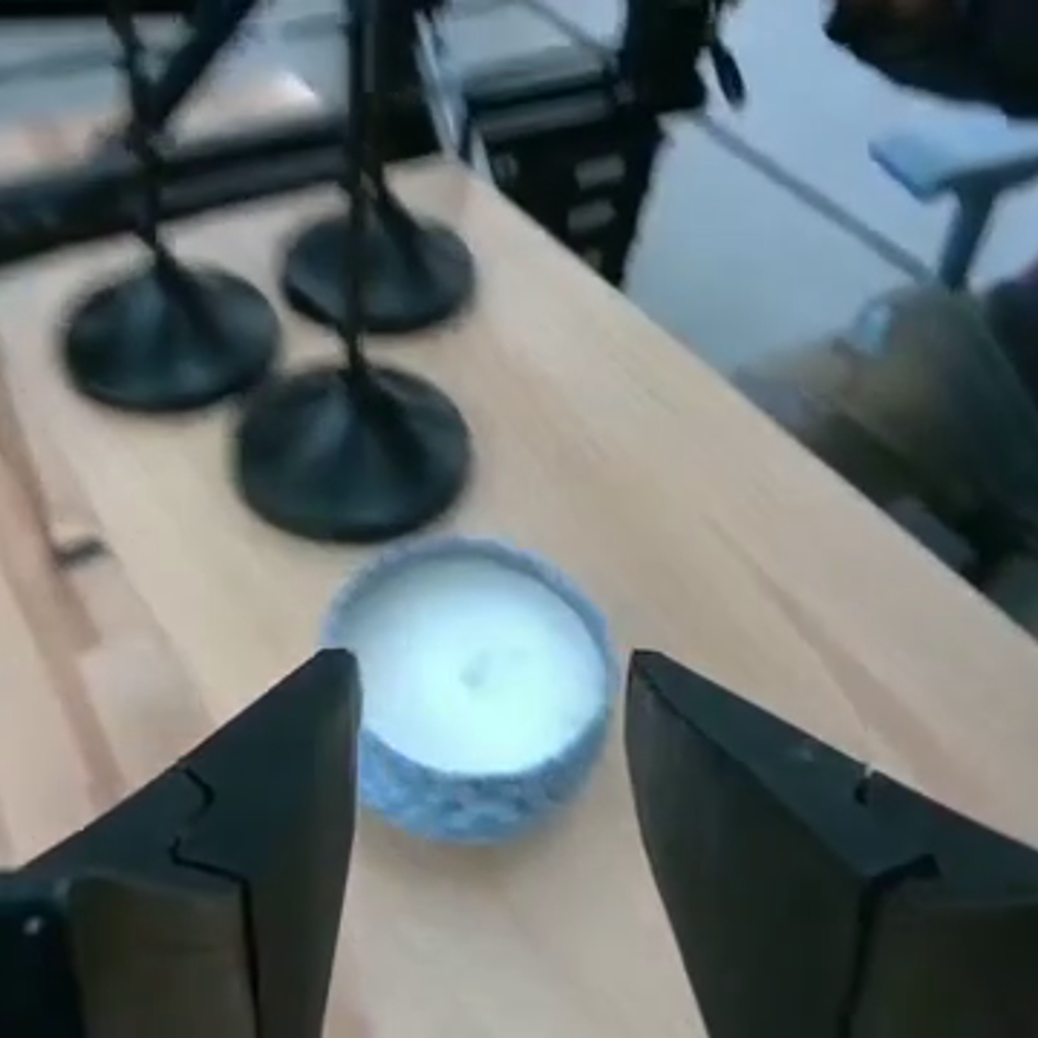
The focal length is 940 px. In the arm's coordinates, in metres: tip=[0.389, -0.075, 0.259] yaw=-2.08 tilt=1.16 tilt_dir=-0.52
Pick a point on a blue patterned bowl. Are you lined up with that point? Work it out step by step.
Blue patterned bowl: pixel (468, 805)
Going straight down, the gripper lands at: (460, 1006)
Error right in the picture ~ 0.001 m
Error up in the picture ~ 0.026 m
Picture right, in the arm's axes = (cos(yaw), sin(yaw)) = (cos(-2.08), sin(-2.08)) = (-0.487, -0.873)
Picture up, in the arm's axes = (-sin(yaw), cos(yaw)) = (0.873, -0.487)
Move = error right * picture right + error up * picture up = 0.001 * (-0.487, -0.873) + 0.026 * (0.873, -0.487) = (0.022, -0.014) m
Goal = tip + move = (0.389, -0.075) + (0.022, -0.014) = (0.411, -0.089) m
Distance to move = sqrt(0.022**2 + (-0.014)**2) = 0.026 m
Lined up (within 0.02 m)? 0.026 >= 0.02, so no
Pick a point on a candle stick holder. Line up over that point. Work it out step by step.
Candle stick holder: pixel (171, 333)
Going straight down, the gripper lands at: (460, 1006)
Error right in the picture ~ -0.083 m
Error up in the picture ~ 0.177 m
Picture right, in the arm's axes = (cos(yaw), sin(yaw)) = (cos(-2.08), sin(-2.08)) = (-0.487, -0.873)
Picture up, in the arm's axes = (-sin(yaw), cos(yaw)) = (0.873, -0.487)
Move = error right * picture right + error up * picture up = -0.083 * (-0.487, -0.873) + 0.177 * (0.873, -0.487) = (0.195, -0.014) m
Goal = tip + move = (0.389, -0.075) + (0.195, -0.014) = (0.584, -0.089) m
Distance to move = sqrt(0.195**2 + (-0.014)**2) = 0.196 m
Lined up to begin with (within 0.02 m)? 0.196 >= 0.02, so no
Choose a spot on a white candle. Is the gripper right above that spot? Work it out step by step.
White candle: pixel (474, 647)
Going straight down, the gripper lands at: (460, 1006)
Error right in the picture ~ 0.003 m
Error up in the picture ~ 0.058 m
Picture right, in the arm's axes = (cos(yaw), sin(yaw)) = (cos(-2.08), sin(-2.08)) = (-0.487, -0.873)
Picture up, in the arm's axes = (-sin(yaw), cos(yaw)) = (0.873, -0.487)
Move = error right * picture right + error up * picture up = 0.003 * (-0.487, -0.873) + 0.058 * (0.873, -0.487) = (0.049, -0.031) m
Goal = tip + move = (0.389, -0.075) + (0.049, -0.031) = (0.438, -0.106) m
Distance to move = sqrt(0.049**2 + (-0.031)**2) = 0.058 m
Lined up (within 0.02 m)? 0.058 >= 0.02, so no
